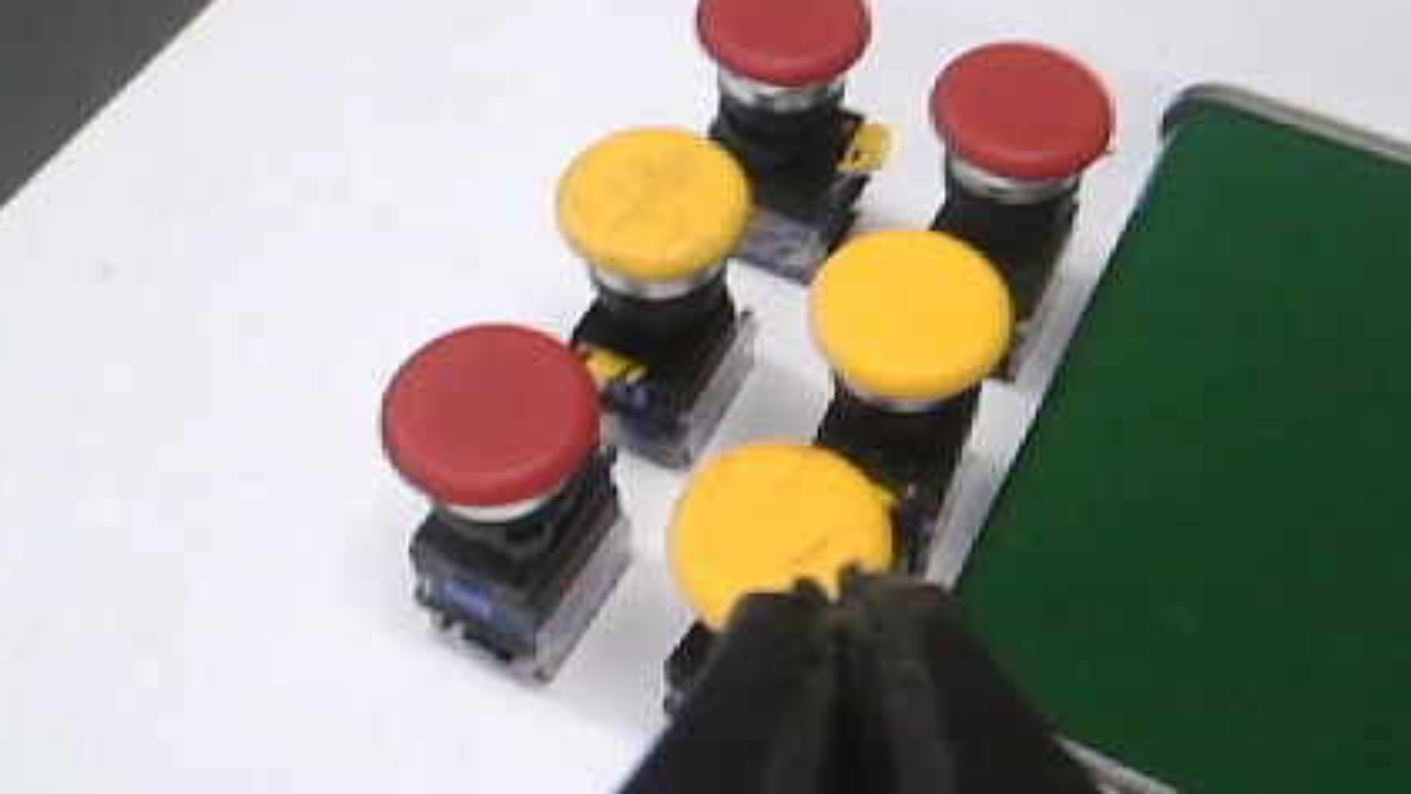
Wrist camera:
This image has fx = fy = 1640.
**Could you tell me whether the red button @ (487,410) would fit into a gap 9 cm wide? True or false?**
True.

